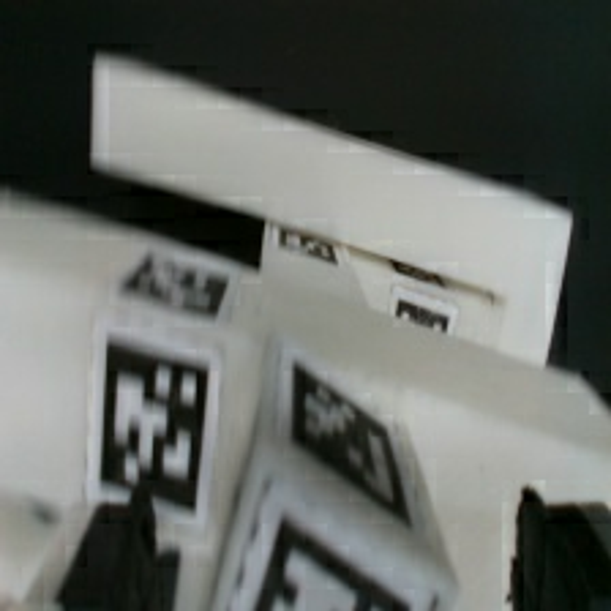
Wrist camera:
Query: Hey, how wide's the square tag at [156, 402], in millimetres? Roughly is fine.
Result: ~24 millimetres
